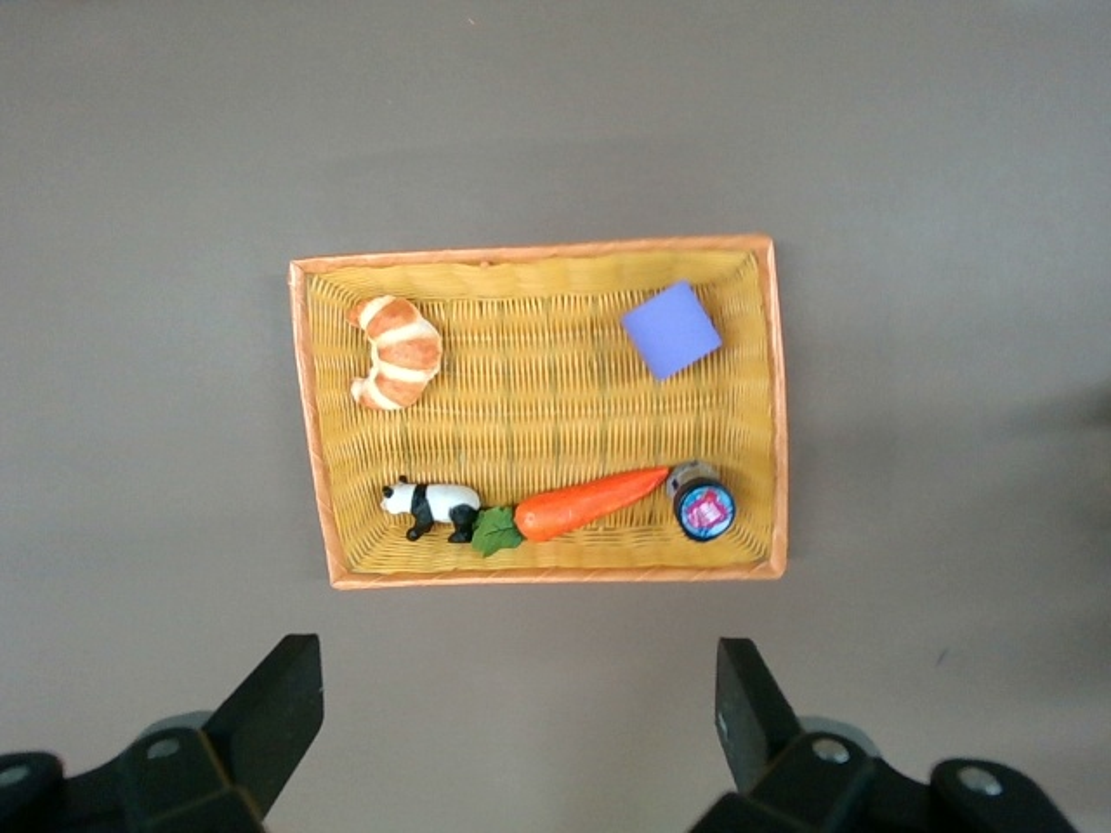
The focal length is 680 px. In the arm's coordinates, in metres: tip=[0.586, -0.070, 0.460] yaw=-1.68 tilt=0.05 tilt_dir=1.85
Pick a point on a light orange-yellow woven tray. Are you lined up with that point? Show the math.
Light orange-yellow woven tray: at (539, 566)
Going straight down, the gripper lands at: (574, 437)
Offset right in the picture ≈ -0.032 m
Offset up in the picture ≈ -0.108 m
Picture right, in the arm's axes = (cos(yaw), sin(yaw)) = (cos(-1.68), sin(-1.68)) = (-0.109, -0.994)
Picture up, in the arm's axes = (-sin(yaw), cos(yaw)) = (0.994, -0.109)
Move = offset right * picture right + offset up * picture up = -0.032 * (-0.109, -0.994) + (-0.108) * (0.994, -0.109) = (-0.104, 0.044) m
Target = tip + move = (0.586, -0.070) + (-0.104, 0.044) = (0.482, -0.026) m
Distance to move = sqrt((-0.104)^2 + 0.044^2) = 0.113 m
Lined up (within 0.02 m)? 0.113 >= 0.02, so no
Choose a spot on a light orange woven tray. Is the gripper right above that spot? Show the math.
Light orange woven tray: at (539, 259)
Going straight down, the gripper lands at: (574, 437)
Offset right in the picture ≈ -0.025 m
Offset up in the picture ≈ 0.154 m
Picture right, in the arm's axes = (cos(yaw), sin(yaw)) = (cos(-1.68), sin(-1.68)) = (-0.109, -0.994)
Picture up, in the arm's axes = (-sin(yaw), cos(yaw)) = (0.994, -0.109)
Move = offset right * picture right + offset up * picture up = -0.025 * (-0.109, -0.994) + 0.154 * (0.994, -0.109) = (0.156, 0.008) m
Target = tip + move = (0.586, -0.070) + (0.156, 0.008) = (0.742, -0.062) m
Distance to move = sqrt(0.156^2 + 0.008^2) = 0.156 m
Lined up (within 0.02 m)? 0.156 >= 0.02, so no
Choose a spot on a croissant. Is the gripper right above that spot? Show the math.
Croissant: at (398, 353)
Going straight down, the gripper lands at: (574, 437)
Offset right in the picture ≈ -0.146 m
Offset up in the picture ≈ 0.081 m
Picture right, in the arm's axes = (cos(yaw), sin(yaw)) = (cos(-1.68), sin(-1.68)) = (-0.109, -0.994)
Picture up, in the arm's axes = (-sin(yaw), cos(yaw)) = (0.994, -0.109)
Move = offset right * picture right + offset up * picture up = -0.146 * (-0.109, -0.994) + 0.081 * (0.994, -0.109) = (0.096, 0.136) m
Target = tip + move = (0.586, -0.070) + (0.096, 0.136) = (0.682, 0.066) m
Distance to move = sqrt(0.096^2 + 0.136^2) = 0.166 m
Lined up (within 0.02 m)? 0.166 >= 0.02, so no
